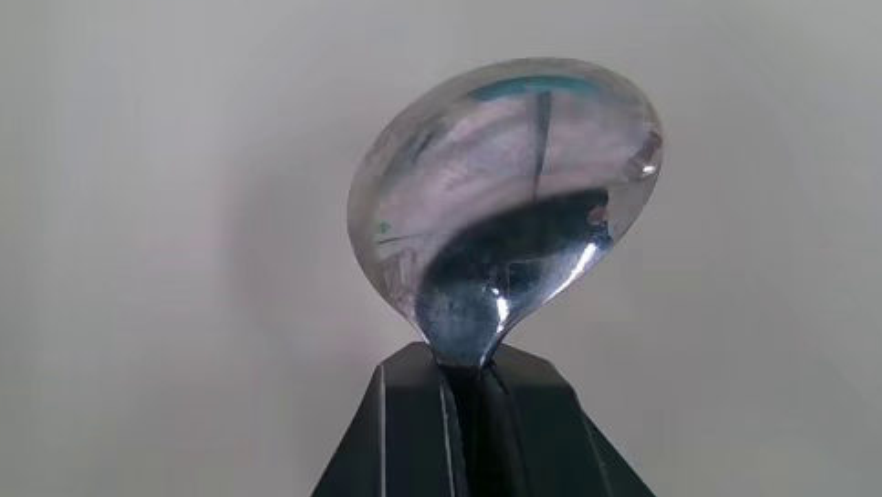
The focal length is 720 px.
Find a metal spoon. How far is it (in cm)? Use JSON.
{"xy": [508, 205], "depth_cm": 9.1}
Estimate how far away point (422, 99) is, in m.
0.104
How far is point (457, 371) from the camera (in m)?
0.088
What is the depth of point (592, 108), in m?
0.096
